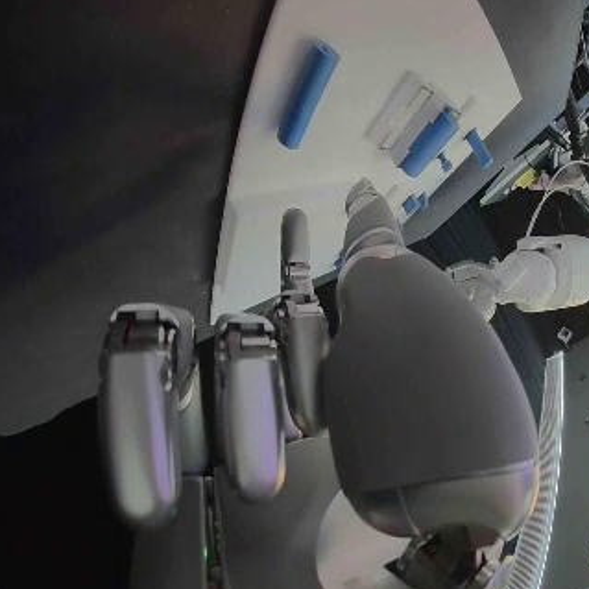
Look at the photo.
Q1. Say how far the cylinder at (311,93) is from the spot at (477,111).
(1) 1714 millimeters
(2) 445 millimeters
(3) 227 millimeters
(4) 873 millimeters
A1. (3) 227 millimeters

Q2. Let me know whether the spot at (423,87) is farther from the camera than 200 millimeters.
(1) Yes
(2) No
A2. (2) No

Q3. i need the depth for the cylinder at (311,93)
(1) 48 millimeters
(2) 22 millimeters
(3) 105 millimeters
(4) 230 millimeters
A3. (3) 105 millimeters

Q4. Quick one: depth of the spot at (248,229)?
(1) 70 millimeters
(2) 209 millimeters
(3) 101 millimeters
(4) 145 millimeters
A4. (2) 209 millimeters

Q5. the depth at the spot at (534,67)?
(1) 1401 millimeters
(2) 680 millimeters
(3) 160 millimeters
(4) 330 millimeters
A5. (3) 160 millimeters

